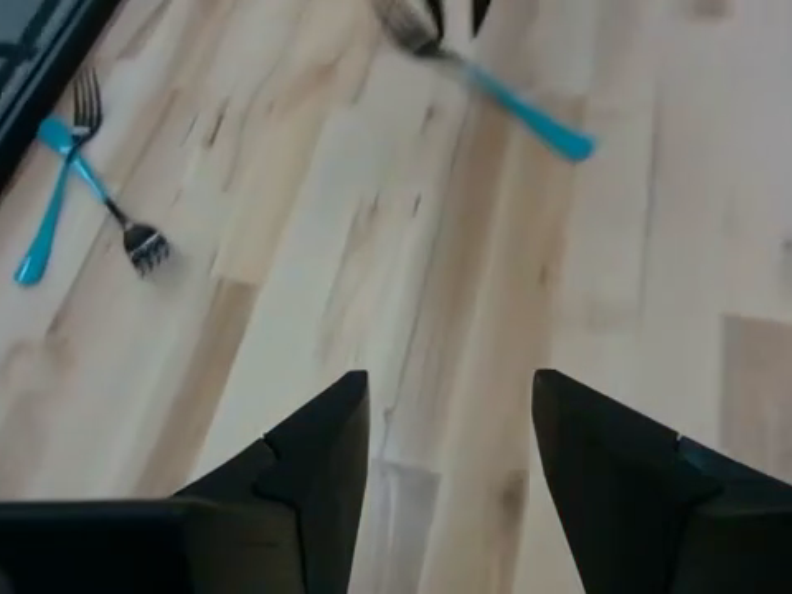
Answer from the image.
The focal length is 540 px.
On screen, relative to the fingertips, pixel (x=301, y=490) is lower.
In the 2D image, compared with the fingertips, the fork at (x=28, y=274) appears higher.
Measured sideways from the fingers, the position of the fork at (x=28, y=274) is 26.3 cm left.
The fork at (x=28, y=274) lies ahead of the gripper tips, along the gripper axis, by 24.4 cm.
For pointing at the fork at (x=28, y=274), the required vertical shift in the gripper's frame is down.
